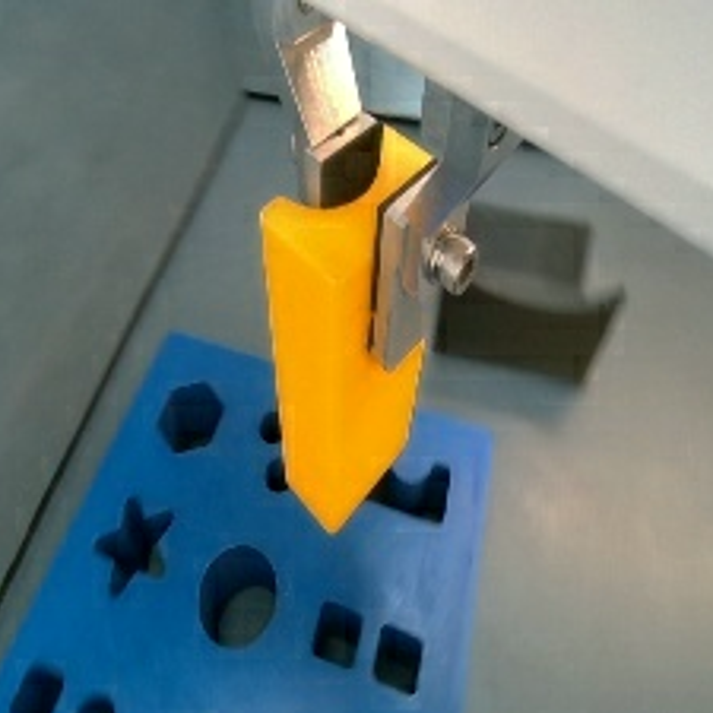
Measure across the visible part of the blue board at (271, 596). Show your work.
Actual size ≈ 23.2 cm
Edges: (52, 571), (471, 620)
Size in pixels = sqrt((471 - 52)^2 + (620 - 571)^2) = 422 px
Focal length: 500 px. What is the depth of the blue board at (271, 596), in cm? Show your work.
Distance from the camera = focal length * actual size / size in pixels = 500 * 23.2 / 422 = 27.5 cm
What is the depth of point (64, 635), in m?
0.26
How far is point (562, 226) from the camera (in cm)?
41.2
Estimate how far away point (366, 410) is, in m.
0.17
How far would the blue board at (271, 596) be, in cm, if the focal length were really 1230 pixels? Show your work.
Distance from the camera = focal length * actual size / size in pixels = 1230 * 23.2 / 422 = 67.6 cm
